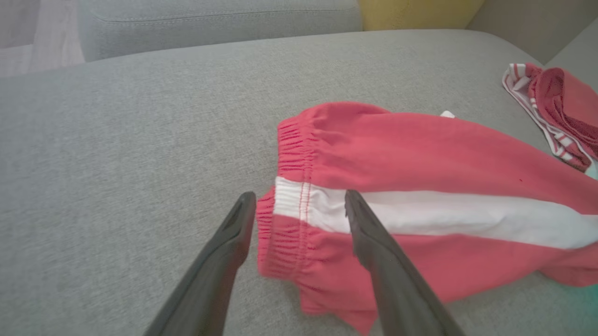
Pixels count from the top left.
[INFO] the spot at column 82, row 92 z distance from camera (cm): 19.7
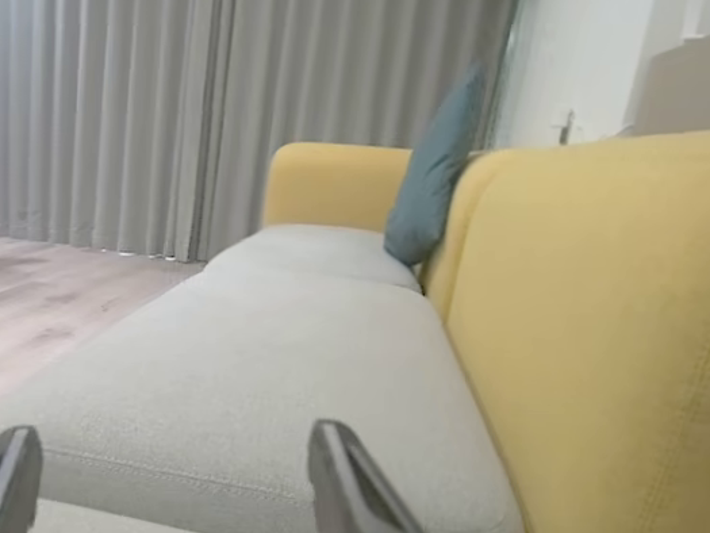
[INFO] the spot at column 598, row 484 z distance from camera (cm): 56.9
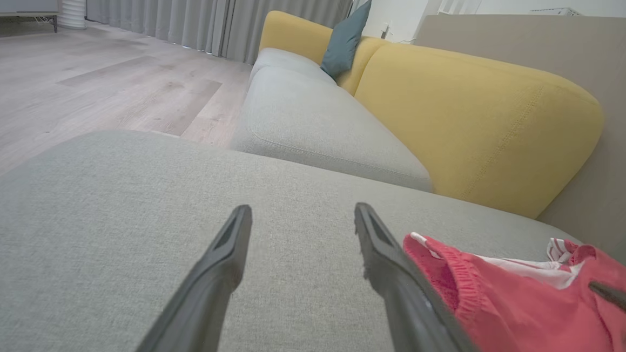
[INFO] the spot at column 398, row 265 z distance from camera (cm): 7.4
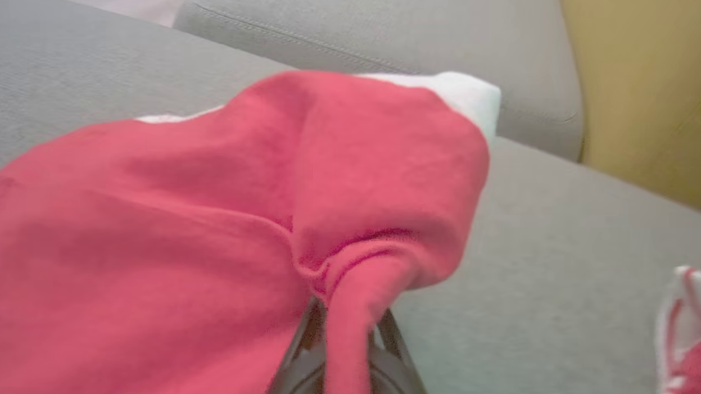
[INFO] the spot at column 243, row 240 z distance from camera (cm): 10.1
